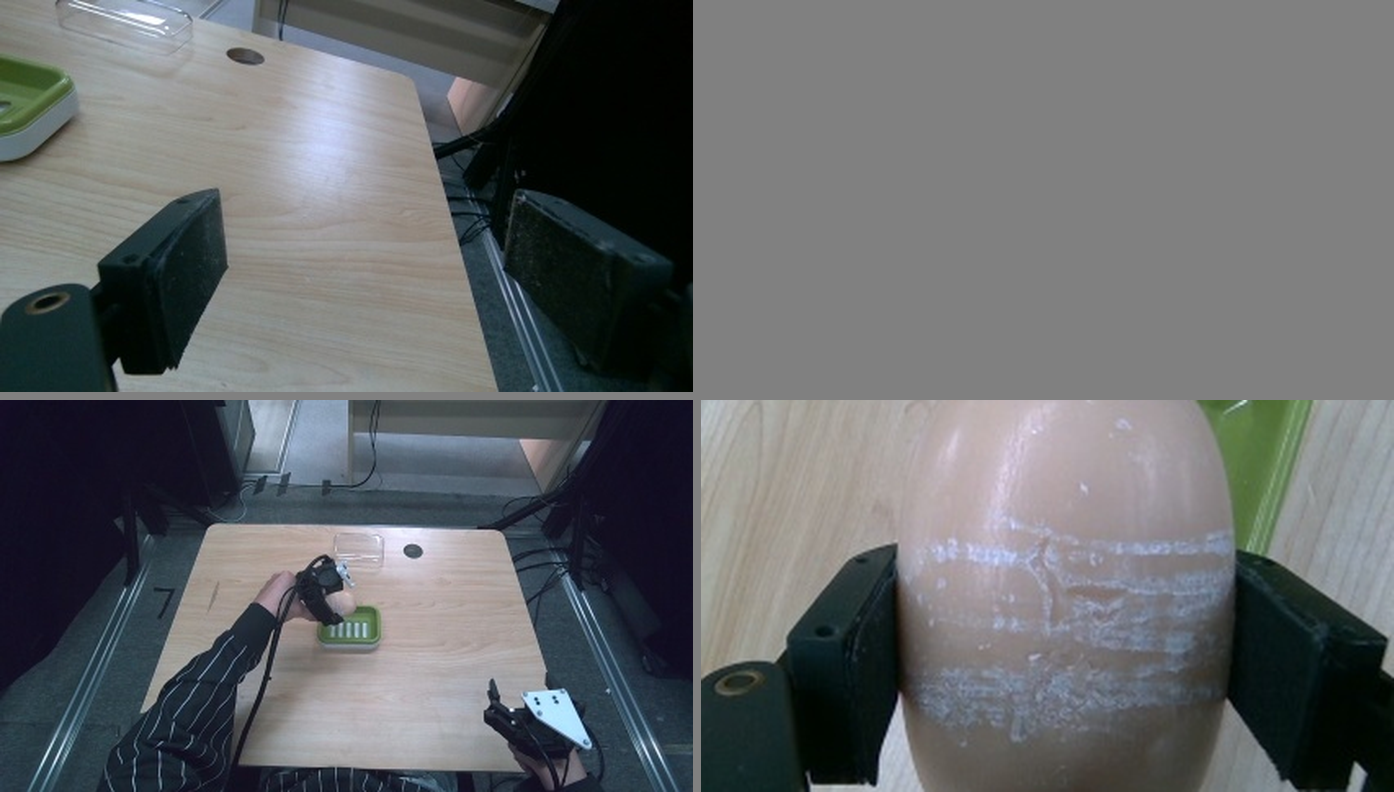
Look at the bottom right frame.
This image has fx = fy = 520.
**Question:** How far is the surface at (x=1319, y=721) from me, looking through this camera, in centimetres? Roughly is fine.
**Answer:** 7 cm.

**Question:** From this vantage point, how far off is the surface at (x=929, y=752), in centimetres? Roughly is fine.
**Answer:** 8 cm.

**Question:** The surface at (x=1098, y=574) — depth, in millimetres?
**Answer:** 73 mm.

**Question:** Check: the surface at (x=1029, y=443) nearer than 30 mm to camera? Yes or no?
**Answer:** No.

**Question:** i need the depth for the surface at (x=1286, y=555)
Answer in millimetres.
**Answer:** 179 mm.

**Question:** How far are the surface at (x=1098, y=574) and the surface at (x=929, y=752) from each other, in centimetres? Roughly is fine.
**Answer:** 4 cm.

